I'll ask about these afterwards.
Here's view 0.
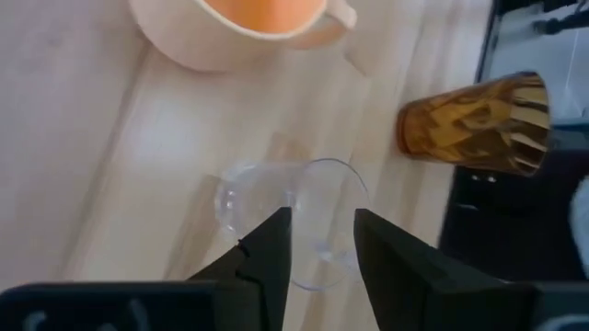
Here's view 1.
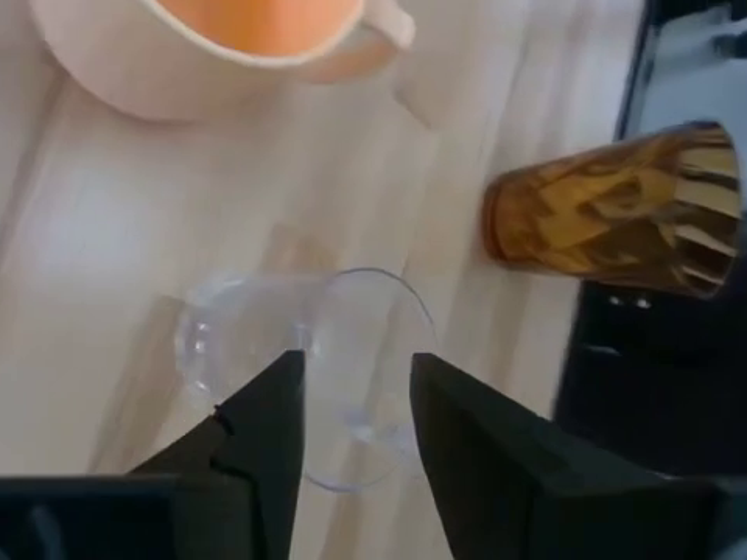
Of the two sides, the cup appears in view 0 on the right.
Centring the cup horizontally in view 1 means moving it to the left.
